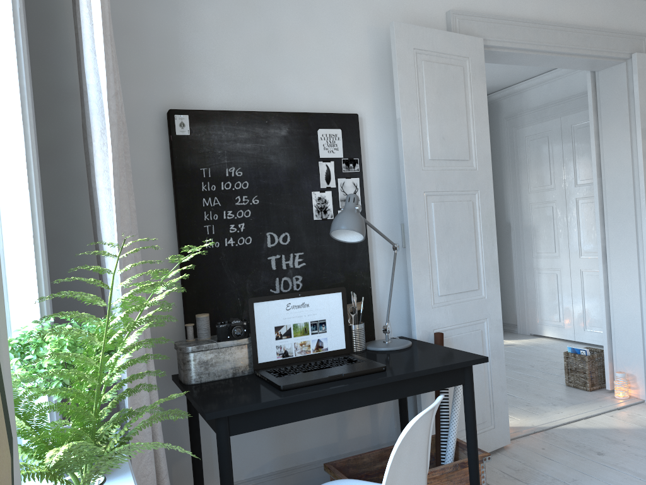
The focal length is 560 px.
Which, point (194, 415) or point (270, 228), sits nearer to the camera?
point (194, 415)

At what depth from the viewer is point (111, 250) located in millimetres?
1720

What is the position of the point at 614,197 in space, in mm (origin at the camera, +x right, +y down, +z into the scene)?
(2048, -384, 3926)

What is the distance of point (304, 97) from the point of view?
279 centimetres

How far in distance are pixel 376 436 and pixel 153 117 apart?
1941mm

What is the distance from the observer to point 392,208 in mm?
2999

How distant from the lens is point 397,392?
2.16 meters

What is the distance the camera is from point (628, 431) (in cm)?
335

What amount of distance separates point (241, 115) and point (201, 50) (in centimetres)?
35

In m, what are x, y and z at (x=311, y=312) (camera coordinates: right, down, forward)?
(-0.05, 0.26, 2.38)

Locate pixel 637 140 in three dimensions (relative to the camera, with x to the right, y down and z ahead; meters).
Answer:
(2.10, -0.75, 3.73)

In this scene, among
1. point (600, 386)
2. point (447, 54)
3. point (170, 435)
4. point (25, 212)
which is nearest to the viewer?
point (25, 212)

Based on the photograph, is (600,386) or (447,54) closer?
(447,54)

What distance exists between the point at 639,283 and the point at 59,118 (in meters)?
3.66

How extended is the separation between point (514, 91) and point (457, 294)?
407 centimetres

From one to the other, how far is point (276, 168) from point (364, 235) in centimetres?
62

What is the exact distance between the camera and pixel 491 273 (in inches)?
125

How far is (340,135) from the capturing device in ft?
9.22

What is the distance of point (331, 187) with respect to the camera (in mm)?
2788

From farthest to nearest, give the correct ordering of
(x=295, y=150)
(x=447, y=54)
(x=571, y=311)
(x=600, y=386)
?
(x=571, y=311)
(x=600, y=386)
(x=447, y=54)
(x=295, y=150)

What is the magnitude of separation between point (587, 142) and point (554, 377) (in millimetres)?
2370

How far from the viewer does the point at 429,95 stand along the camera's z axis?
2932 millimetres
